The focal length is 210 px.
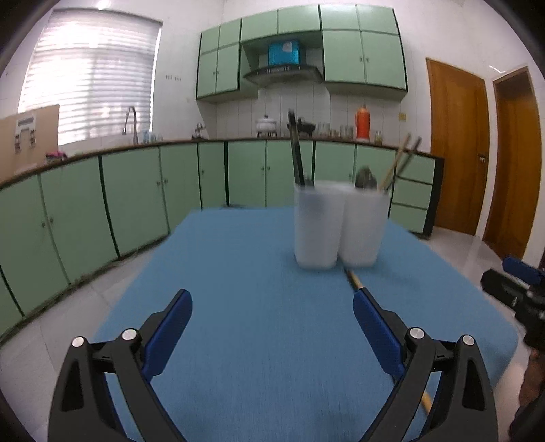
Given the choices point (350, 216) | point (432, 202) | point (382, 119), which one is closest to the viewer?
point (350, 216)

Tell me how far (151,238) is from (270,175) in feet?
4.027

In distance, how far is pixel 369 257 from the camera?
1.029 ft

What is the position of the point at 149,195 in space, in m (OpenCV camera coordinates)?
(-0.882, -0.258, 1.302)

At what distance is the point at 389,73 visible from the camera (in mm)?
1229

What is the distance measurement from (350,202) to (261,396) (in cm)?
26.1

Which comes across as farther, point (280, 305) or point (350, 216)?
point (350, 216)

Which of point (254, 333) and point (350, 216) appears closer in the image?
point (254, 333)

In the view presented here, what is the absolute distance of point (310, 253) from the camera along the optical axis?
0.306 m

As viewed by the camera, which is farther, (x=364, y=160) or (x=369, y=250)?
(x=364, y=160)

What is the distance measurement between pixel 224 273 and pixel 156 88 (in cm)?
226.3

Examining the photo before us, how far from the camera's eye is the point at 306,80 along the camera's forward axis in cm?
184.0

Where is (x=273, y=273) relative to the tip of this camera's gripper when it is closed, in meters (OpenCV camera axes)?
(0.002, 0.028, 0.172)

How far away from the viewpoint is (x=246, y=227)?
463 millimetres

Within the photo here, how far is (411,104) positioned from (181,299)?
99.76 inches

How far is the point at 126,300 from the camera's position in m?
0.223

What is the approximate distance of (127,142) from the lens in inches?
57.36

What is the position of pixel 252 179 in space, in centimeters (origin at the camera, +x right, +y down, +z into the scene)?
(-20.4, -52.8, 206.8)

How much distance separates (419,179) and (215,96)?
2.336 metres

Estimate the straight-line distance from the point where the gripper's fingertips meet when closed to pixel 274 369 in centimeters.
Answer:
9.5

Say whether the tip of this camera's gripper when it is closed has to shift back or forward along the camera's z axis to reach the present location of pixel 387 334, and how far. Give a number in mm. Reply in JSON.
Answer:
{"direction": "back", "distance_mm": 61}

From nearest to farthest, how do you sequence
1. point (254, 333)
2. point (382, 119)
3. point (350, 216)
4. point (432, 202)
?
1. point (254, 333)
2. point (350, 216)
3. point (432, 202)
4. point (382, 119)

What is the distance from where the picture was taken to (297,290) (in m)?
0.268

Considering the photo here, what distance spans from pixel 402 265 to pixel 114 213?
1477mm

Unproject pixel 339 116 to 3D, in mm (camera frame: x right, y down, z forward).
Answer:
(731, -1259, 1944)

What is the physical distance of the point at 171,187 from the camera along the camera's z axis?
1485 mm

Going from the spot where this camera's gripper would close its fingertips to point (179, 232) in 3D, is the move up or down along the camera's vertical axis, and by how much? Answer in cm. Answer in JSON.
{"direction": "up", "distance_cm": 3.3}
